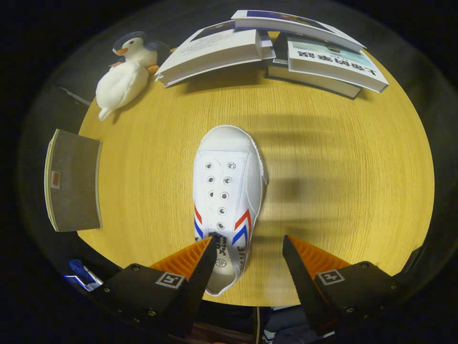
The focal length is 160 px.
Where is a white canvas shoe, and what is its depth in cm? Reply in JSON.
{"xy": [227, 191], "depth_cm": 16.6}
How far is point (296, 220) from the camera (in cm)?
20.1
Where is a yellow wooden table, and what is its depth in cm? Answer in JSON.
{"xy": [345, 191], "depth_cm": 19.4}
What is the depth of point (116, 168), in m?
0.262
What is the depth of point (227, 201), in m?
0.165
